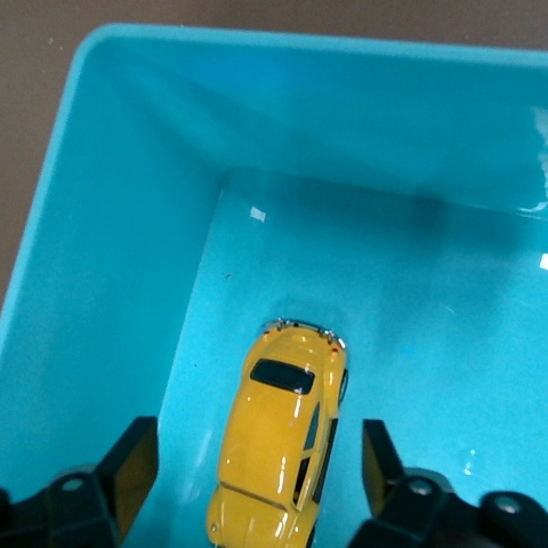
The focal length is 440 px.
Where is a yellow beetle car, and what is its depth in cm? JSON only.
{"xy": [282, 421], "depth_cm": 18.1}
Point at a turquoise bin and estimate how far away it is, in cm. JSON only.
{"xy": [442, 204], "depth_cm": 20.1}
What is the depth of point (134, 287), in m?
0.191
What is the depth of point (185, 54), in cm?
14.1
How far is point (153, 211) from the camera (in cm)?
19.3
